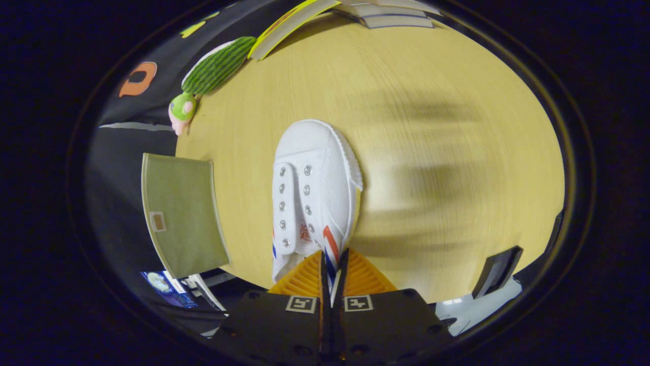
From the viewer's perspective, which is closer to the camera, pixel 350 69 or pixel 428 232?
pixel 428 232

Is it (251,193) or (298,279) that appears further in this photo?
(251,193)

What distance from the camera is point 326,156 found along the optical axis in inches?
5.24

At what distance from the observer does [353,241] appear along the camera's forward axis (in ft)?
0.537

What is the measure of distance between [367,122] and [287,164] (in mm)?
101

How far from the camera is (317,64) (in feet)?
0.638

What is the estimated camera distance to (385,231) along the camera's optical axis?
0.497 feet

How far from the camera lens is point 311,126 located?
151 mm

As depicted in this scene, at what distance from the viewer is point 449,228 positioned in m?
0.124

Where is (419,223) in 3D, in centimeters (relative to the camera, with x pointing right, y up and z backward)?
(8.7, -4.3, -13.8)

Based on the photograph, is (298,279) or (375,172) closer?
(298,279)

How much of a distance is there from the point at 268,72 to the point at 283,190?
298 millimetres

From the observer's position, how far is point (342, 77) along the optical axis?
179 mm

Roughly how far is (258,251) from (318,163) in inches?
8.09

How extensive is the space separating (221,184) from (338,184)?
0.872 feet

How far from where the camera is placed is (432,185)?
136mm

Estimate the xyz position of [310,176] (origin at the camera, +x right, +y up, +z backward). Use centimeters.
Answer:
(-1.7, 0.9, -13.9)
